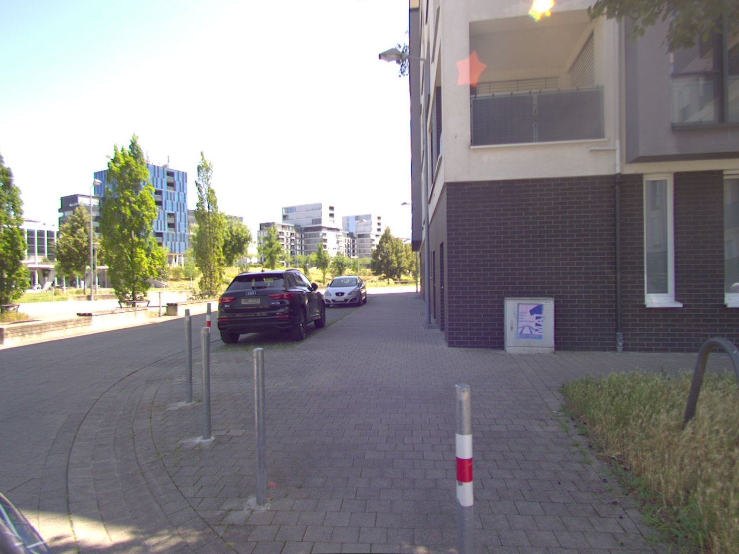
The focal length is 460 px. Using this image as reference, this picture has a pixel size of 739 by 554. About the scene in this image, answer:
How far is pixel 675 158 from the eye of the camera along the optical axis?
775 centimetres

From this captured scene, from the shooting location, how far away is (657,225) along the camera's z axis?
26.8 ft

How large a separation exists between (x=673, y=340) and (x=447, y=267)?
13.1ft

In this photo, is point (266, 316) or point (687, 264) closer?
point (687, 264)

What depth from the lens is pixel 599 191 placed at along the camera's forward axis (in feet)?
26.5

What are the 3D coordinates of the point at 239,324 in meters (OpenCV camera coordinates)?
(-2.69, 0.96, 9.48)

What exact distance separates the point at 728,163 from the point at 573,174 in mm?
2428

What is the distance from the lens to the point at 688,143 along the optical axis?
24.2 feet

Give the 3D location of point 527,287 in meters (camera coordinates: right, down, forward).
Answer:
(2.81, 0.18, 8.28)

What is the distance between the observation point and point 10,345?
1084 cm

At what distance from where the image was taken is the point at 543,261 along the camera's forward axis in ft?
27.0

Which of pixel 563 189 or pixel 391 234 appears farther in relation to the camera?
pixel 391 234

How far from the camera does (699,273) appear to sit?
7.86 metres

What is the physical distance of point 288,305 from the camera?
31.2 feet

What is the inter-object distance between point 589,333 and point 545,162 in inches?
119

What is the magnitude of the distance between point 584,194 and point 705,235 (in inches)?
79.2

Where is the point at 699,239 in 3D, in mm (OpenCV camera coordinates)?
(5567, -620, 7836)

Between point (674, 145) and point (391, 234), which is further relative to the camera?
point (391, 234)

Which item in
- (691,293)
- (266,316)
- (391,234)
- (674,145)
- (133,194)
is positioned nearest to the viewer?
(674,145)

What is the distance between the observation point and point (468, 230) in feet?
27.7

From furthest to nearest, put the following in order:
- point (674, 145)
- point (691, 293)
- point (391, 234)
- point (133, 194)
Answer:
point (391, 234)
point (133, 194)
point (691, 293)
point (674, 145)

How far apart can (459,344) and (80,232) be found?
40.2m

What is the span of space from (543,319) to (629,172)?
2886 millimetres
